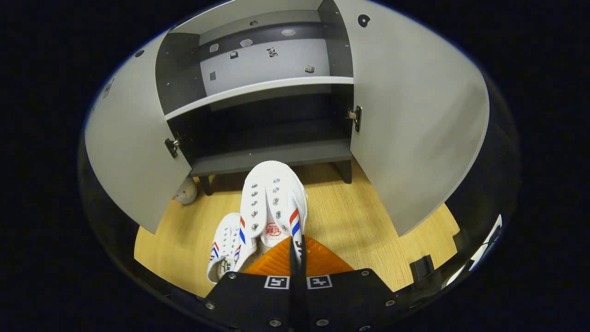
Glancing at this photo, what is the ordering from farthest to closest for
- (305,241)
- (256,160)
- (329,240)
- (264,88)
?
1. (256,160)
2. (329,240)
3. (264,88)
4. (305,241)

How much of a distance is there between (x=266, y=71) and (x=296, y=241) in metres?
0.587

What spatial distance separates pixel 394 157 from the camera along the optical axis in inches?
7.24

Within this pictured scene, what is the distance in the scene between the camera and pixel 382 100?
17.0cm

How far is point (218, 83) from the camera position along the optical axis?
0.423 meters

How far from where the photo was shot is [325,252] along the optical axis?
0.328ft

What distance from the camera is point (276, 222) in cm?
14.8

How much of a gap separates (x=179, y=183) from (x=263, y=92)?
0.468m

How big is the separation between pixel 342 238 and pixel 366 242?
63 millimetres

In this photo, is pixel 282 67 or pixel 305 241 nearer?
pixel 305 241

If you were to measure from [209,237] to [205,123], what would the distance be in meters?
0.476

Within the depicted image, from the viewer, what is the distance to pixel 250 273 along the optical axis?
0.238ft

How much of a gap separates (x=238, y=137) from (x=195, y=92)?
0.941 ft

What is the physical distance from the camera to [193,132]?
40.6 centimetres

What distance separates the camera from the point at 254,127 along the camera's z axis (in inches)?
22.90

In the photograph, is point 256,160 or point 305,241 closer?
point 305,241

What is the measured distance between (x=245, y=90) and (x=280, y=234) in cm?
30.1

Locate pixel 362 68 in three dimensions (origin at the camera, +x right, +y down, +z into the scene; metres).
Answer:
(0.121, -0.209, 0.184)

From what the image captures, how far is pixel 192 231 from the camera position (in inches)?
13.42

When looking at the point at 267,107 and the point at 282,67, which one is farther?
the point at 267,107

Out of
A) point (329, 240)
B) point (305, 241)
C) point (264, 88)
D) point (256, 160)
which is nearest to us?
point (305, 241)

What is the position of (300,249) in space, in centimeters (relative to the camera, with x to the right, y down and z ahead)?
(0.4, 7.7, 10.8)

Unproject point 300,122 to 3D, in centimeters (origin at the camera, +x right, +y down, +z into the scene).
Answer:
(1.9, -21.9, 57.1)
